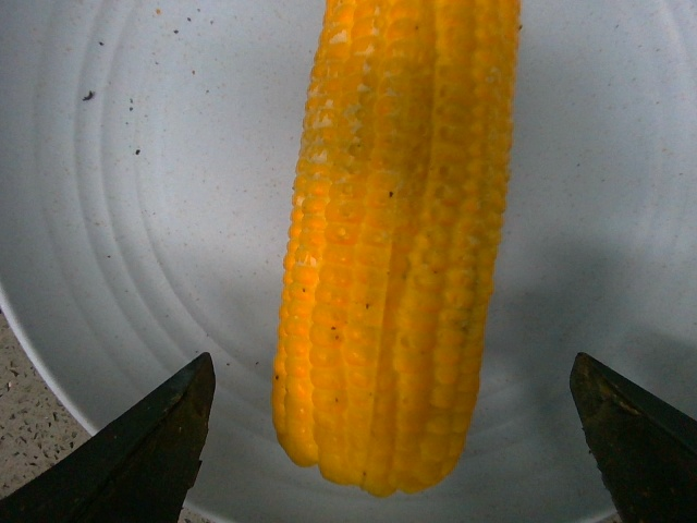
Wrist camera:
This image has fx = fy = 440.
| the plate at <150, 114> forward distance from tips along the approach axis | 0.057 m |
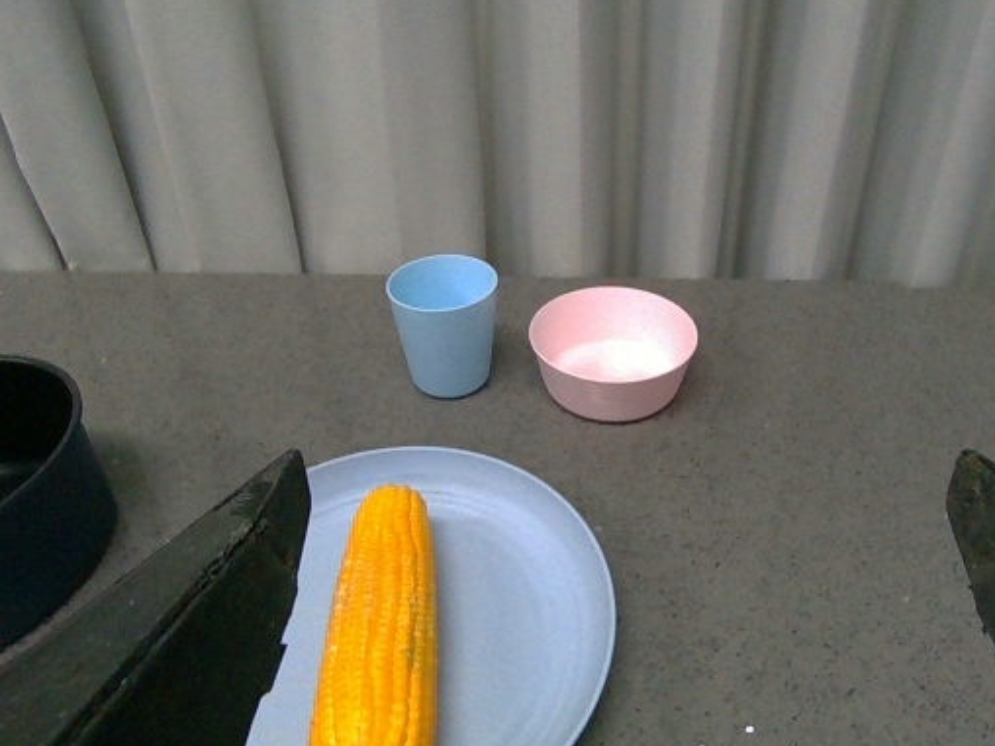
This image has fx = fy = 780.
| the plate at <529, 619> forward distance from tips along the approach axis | 0.183 m |
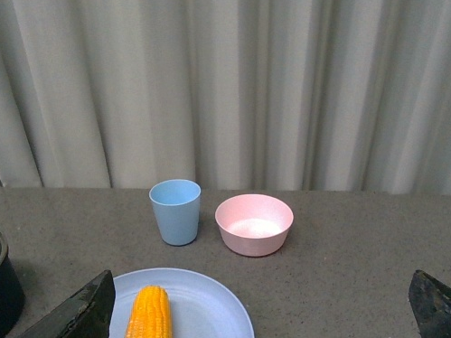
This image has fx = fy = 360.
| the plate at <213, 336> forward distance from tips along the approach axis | 0.199 m |
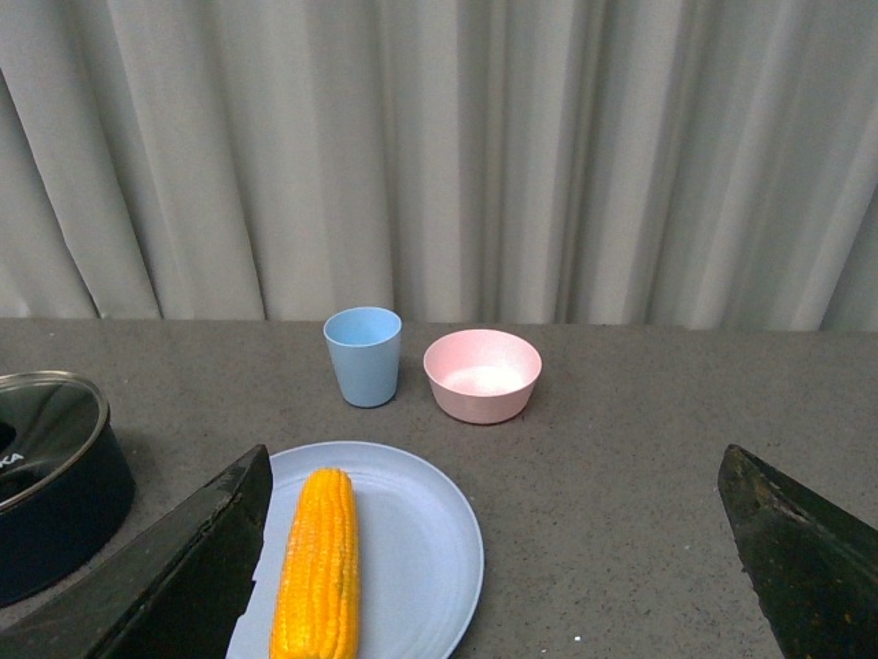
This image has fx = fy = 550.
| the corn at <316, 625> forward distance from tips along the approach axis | 0.110 m |
